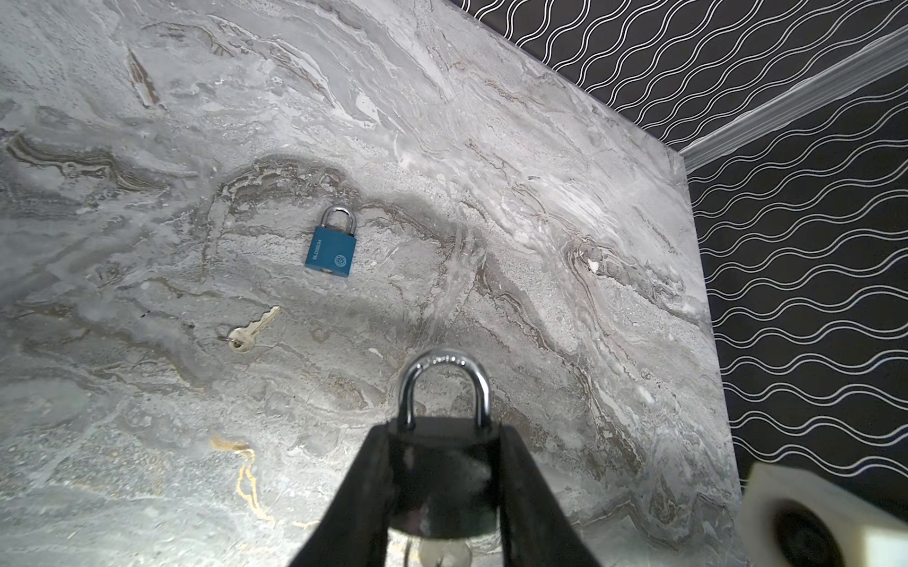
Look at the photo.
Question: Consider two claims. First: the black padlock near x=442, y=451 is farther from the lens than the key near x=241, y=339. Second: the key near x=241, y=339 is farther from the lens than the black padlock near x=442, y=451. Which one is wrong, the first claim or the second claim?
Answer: the first claim

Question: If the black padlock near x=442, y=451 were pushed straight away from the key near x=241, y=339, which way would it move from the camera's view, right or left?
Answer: right

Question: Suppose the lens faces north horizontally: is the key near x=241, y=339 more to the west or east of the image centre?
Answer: west

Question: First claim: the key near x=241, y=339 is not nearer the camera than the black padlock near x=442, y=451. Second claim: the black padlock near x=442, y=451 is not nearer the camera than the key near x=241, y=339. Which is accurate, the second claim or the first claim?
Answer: the first claim

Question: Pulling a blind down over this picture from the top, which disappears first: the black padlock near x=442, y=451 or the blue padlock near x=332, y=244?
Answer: the blue padlock

